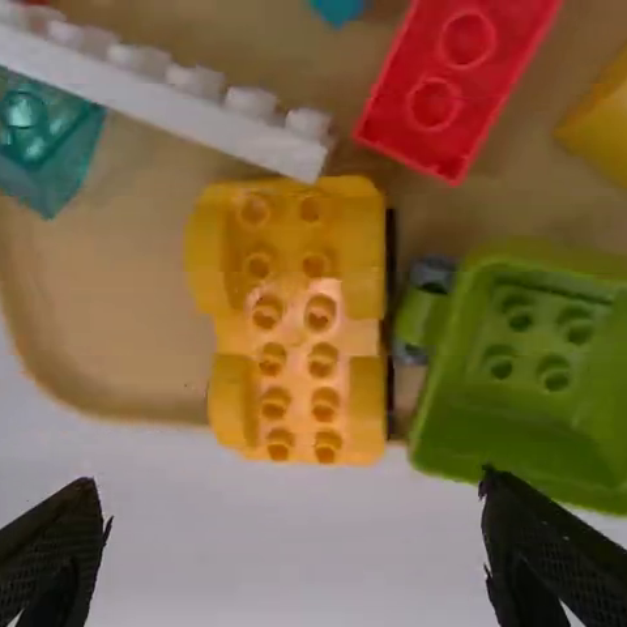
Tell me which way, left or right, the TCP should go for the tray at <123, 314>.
left
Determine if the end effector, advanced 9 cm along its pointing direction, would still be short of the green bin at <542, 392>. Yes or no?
no
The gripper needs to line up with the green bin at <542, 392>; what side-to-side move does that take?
right: 7.1 cm
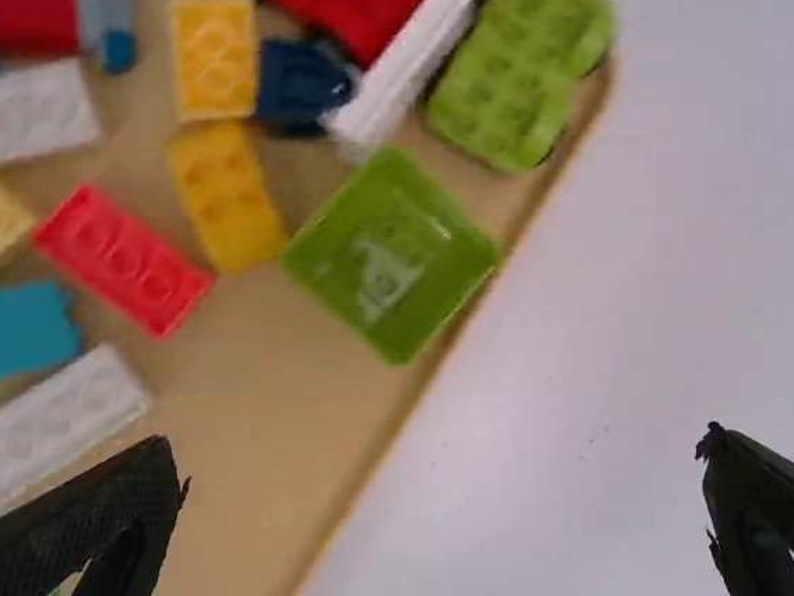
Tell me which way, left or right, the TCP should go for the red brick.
left
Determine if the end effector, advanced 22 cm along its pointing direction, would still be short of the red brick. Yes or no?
no
